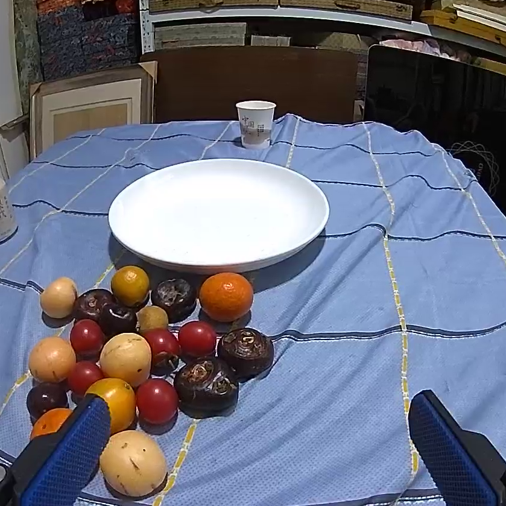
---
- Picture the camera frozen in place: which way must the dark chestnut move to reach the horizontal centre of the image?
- Right
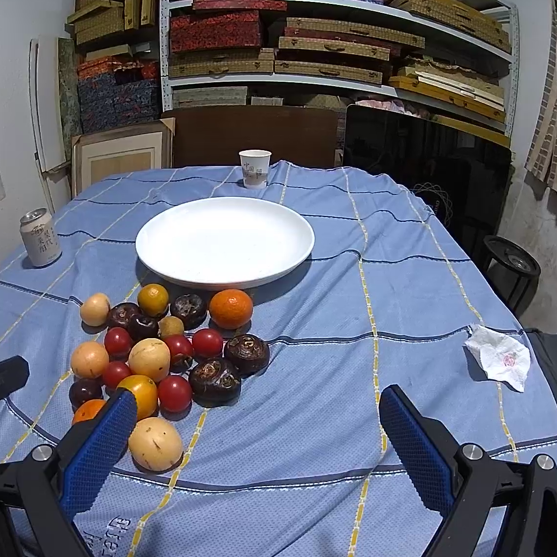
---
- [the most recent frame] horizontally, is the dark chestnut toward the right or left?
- Left
